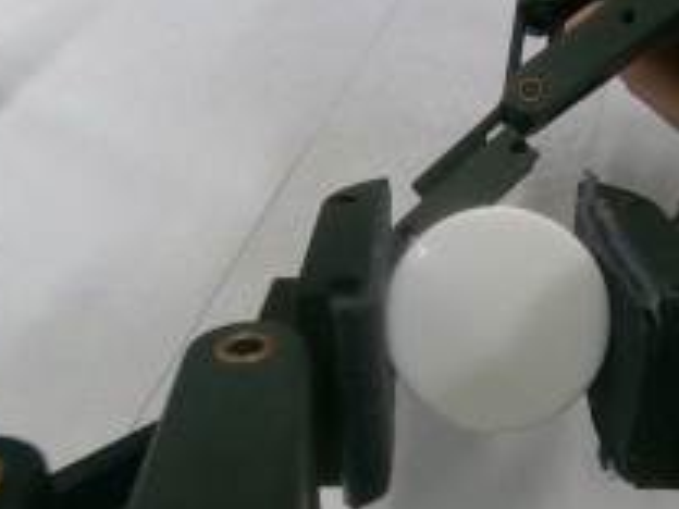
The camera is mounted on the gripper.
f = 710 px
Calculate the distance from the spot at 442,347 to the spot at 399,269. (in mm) 12mm
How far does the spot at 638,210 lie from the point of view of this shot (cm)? 9.8cm
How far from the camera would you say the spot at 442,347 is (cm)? 9.2cm
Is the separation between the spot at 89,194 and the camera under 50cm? yes
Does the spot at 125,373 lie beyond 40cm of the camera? no
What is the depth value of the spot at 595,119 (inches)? 10.9in
